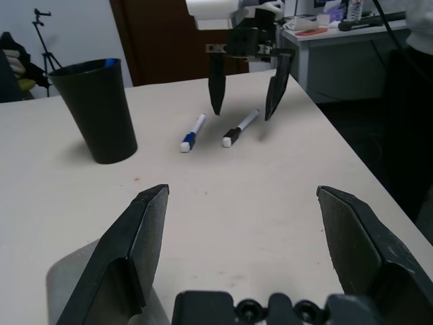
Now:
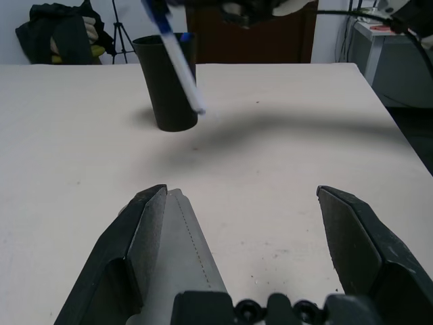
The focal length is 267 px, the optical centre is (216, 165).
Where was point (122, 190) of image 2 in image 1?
[56, 241]
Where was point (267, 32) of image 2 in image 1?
[203, 47]
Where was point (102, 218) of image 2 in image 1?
[33, 280]
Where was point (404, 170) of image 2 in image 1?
[343, 166]
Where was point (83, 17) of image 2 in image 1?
[4, 51]
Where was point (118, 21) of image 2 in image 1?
[47, 51]
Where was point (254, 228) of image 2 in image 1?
[207, 256]
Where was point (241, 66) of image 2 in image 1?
[178, 84]
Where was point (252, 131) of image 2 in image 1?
[195, 149]
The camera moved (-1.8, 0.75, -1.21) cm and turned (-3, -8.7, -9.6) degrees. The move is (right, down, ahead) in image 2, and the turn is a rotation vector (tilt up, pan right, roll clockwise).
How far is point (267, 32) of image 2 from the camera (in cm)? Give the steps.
Match in image 1: (203, 47)
Lens distortion: small
With the camera's turn undone = (203, 47) rotated by (3, 8.7, 9.6) degrees = (265, 32)
Shift in x = 265 − 267 = -2 px, too small to triangulate
Depth by eye ≈ 183.8 cm
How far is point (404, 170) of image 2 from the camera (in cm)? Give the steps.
Match in image 1: (343, 166)
Lens distortion: small
With the camera's turn undone = (343, 166) rotated by (3, 8.7, 9.6) degrees = (396, 178)
Shift in x = 396 − 404 = -8 px, too small to triangulate
Depth by eye ≈ 26.3 cm
